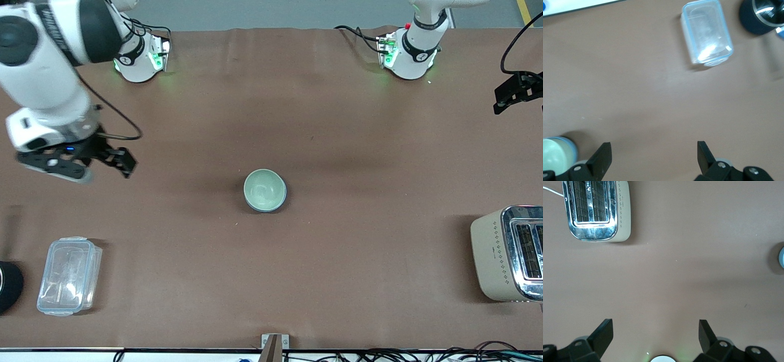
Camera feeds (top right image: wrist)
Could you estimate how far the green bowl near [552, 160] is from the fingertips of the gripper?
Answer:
about 43cm
